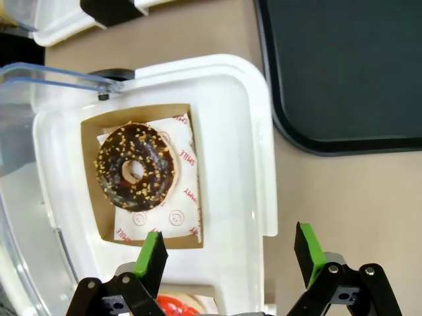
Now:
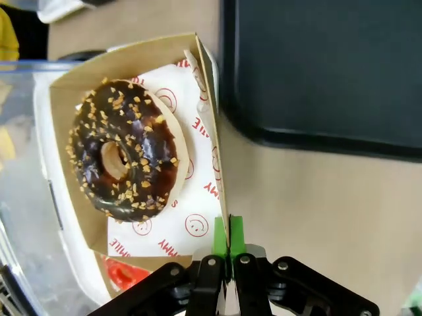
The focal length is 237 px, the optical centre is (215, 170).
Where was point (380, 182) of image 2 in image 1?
[409, 173]
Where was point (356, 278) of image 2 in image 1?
[399, 266]
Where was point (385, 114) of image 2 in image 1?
[406, 112]
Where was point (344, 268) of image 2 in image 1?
[389, 260]
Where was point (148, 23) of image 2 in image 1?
[175, 41]
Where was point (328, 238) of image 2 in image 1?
[373, 235]
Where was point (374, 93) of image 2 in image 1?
[396, 96]
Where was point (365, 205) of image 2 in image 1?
[400, 196]
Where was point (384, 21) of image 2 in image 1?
[393, 33]
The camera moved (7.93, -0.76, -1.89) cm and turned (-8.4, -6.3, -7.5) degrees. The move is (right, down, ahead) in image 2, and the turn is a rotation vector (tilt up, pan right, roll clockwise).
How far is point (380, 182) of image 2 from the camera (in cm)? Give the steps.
In image 1: (409, 173)
Lens distortion: too large to triangulate
Depth by eye ≈ 21.2 cm
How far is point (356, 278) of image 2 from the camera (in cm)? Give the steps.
In image 1: (399, 266)
Lens distortion: too large to triangulate
Depth by eye ≈ 24.9 cm
